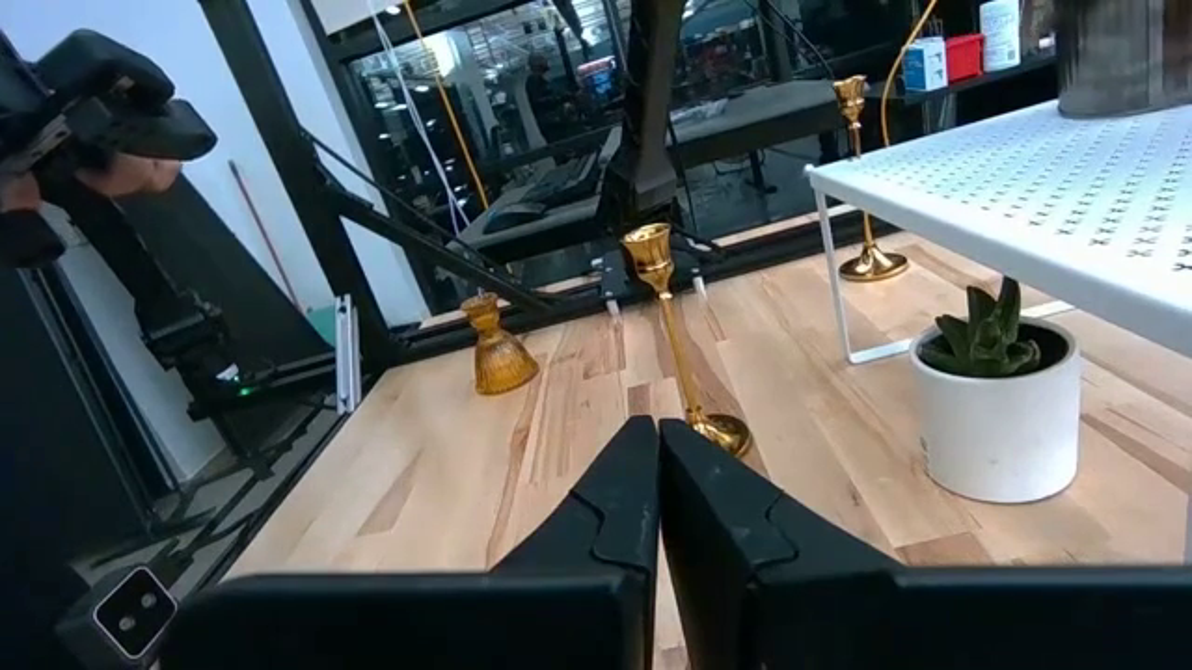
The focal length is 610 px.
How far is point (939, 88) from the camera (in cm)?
242.6
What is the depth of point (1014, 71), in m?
2.330
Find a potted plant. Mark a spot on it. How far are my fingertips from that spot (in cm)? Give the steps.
Where the fingertips would meet: at (666, 440), depth ≈ 10.9 cm
Potted plant: at (995, 360), depth ≈ 29.2 cm
Ahead = object depth − fingertip depth = 29.2 − 10.9 = 18.3 cm
Right of the fingertips ≈ 17.7 cm
Down from the fingertips ≈ -0.7 cm
Total distance = √(ahead² + right² + down²) = √(18.3² + 17.7² + (-0.7)²) = 25.5 cm
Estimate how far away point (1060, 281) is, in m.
0.197
